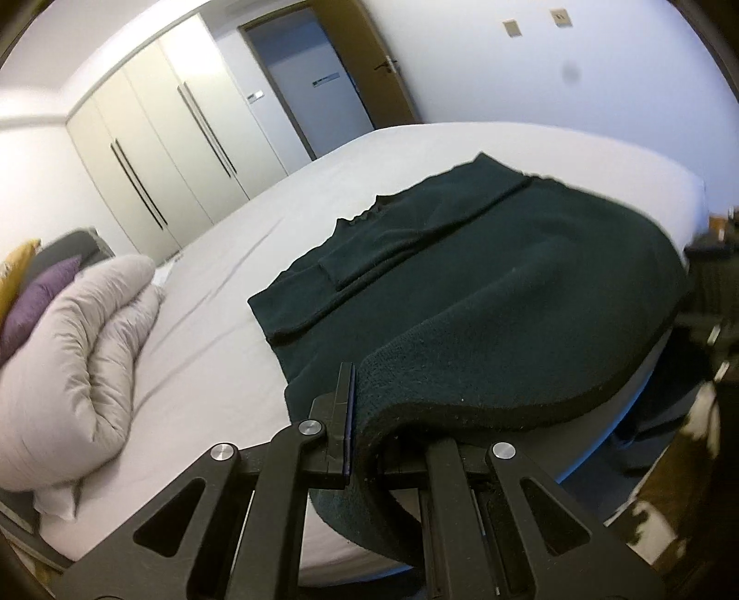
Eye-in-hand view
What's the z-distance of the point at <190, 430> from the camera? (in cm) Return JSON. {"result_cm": 38.6}
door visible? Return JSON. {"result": true}
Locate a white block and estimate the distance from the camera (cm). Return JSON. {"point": null, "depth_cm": null}
